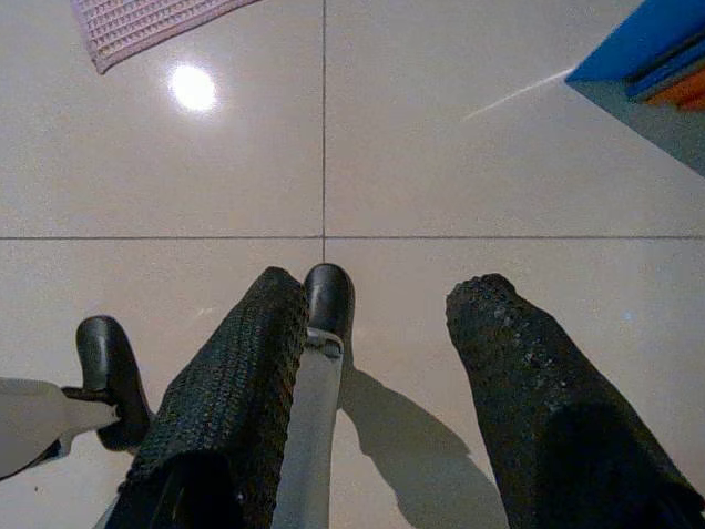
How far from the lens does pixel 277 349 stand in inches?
2.90

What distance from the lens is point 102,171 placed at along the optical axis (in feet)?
2.088

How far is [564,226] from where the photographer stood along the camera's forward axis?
2.061 feet

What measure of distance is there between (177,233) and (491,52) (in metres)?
0.504

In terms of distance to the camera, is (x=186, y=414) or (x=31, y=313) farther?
(x=31, y=313)

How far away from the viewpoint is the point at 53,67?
0.635m

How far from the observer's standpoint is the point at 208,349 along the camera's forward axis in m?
0.071

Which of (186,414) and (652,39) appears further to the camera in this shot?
(652,39)

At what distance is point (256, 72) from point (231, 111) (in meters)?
0.065

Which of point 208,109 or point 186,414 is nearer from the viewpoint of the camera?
point 186,414

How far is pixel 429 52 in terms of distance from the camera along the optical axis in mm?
615

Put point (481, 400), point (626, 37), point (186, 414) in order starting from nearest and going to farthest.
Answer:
point (186, 414) < point (481, 400) < point (626, 37)

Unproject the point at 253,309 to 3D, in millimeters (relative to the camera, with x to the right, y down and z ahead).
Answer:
(-17, 8, 79)

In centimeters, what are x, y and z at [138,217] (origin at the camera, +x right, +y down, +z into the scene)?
(-30.3, -6.6, 63.4)

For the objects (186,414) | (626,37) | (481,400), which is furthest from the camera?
(626,37)

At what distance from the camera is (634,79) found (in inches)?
24.47

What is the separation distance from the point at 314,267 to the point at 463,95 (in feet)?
1.038

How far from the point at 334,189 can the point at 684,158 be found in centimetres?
49.2

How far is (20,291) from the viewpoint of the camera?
64.2 cm

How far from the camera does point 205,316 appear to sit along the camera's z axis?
2.123 feet

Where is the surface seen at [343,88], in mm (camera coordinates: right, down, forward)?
(-13, -245, 621)

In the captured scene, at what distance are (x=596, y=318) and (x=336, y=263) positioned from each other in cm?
38.1

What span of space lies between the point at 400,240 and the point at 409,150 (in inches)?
4.92
